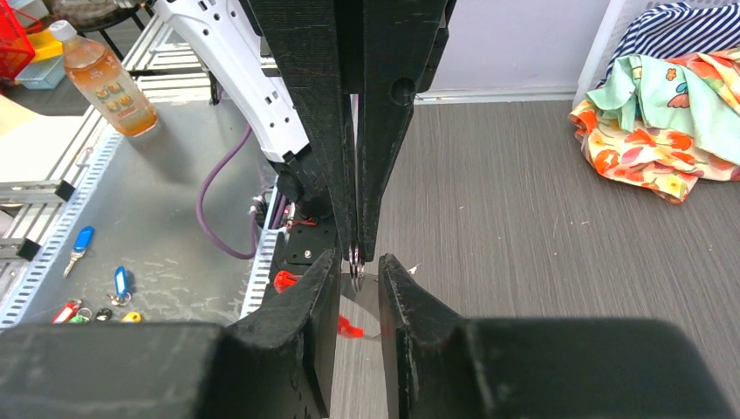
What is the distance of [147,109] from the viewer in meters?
0.70

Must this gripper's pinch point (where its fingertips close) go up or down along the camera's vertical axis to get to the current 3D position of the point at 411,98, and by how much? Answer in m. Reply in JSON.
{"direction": "up", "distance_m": 0.055}

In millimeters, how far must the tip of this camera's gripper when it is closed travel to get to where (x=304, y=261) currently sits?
391

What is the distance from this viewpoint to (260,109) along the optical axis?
1.344 ft

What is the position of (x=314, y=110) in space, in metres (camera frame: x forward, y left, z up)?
(0.123, 0.016, 0.034)

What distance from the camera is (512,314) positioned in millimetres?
463

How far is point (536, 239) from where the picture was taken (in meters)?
0.51

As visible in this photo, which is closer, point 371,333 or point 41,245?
point 371,333

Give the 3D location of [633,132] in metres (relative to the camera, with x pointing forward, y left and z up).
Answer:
(0.528, -0.379, 0.116)

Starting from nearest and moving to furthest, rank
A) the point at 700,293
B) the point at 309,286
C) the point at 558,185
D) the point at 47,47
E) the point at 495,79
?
the point at 309,286 → the point at 700,293 → the point at 558,185 → the point at 495,79 → the point at 47,47

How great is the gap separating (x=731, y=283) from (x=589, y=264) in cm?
15.6

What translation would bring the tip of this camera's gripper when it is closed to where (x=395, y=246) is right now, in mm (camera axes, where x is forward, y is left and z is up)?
(384, -46, -27)

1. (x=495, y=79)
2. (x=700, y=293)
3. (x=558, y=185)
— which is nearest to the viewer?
(x=700, y=293)

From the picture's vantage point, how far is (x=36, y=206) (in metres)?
0.66

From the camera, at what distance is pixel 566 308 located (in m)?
0.46

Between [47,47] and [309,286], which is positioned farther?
[47,47]

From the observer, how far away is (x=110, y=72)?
0.62 meters

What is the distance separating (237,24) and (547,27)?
512 mm

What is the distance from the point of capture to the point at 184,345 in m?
0.03

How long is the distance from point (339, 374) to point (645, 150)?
19.64 inches

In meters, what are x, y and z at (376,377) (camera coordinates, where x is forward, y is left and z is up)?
(0.444, -0.013, -0.193)

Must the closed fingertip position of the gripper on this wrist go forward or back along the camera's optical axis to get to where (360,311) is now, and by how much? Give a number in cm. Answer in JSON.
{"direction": "forward", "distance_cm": 34.2}

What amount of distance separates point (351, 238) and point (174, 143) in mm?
662

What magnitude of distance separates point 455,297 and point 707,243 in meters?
0.33

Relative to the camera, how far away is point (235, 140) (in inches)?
26.92

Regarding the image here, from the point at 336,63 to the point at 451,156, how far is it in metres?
0.52
